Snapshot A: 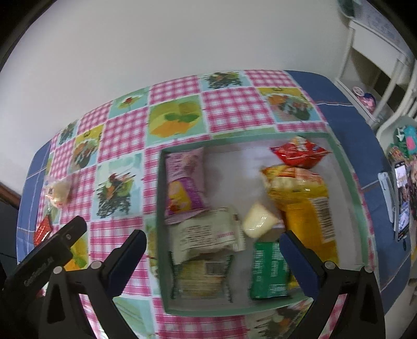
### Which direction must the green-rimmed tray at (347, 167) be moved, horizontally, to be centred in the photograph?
left

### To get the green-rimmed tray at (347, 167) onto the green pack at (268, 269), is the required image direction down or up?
down

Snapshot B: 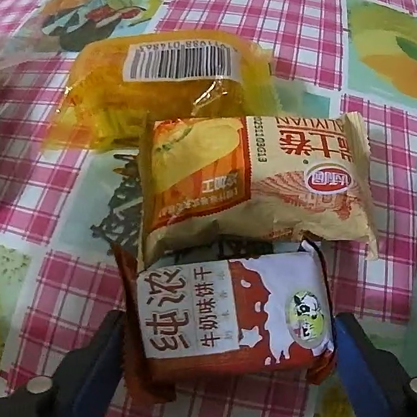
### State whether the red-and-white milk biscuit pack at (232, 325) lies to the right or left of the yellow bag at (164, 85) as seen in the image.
right

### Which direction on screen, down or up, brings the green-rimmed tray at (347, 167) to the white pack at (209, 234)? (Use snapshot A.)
down

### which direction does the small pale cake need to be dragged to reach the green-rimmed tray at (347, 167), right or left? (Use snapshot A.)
right

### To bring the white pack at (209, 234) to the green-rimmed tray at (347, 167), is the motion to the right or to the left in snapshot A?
right

